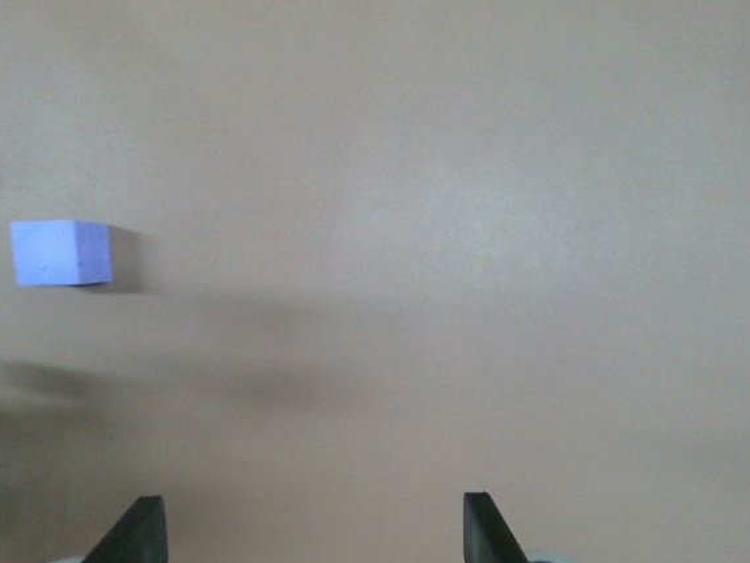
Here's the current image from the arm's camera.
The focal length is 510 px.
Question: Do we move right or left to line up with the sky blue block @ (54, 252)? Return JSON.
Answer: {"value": "left"}

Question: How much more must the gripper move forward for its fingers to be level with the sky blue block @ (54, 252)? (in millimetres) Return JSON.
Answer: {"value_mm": 319}

